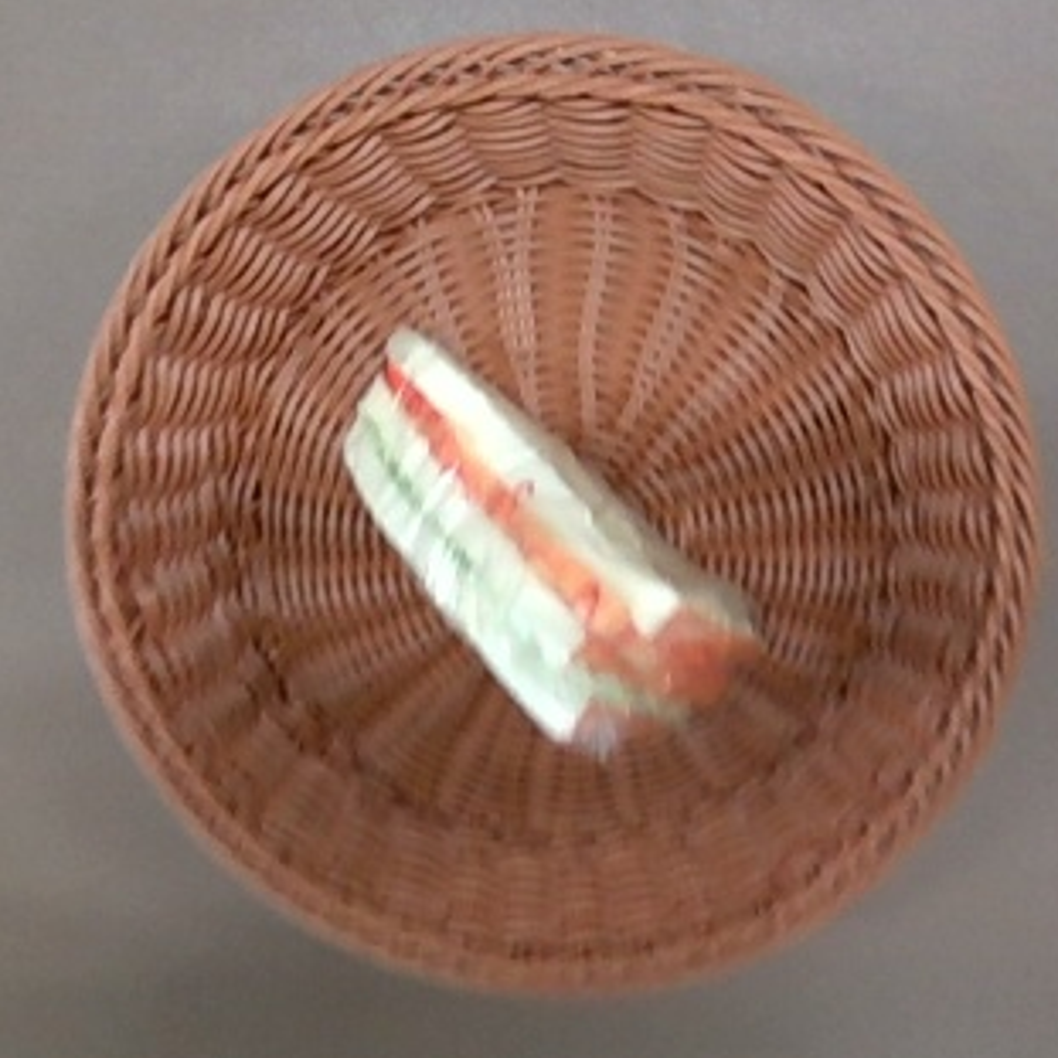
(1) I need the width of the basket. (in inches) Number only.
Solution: 11.3
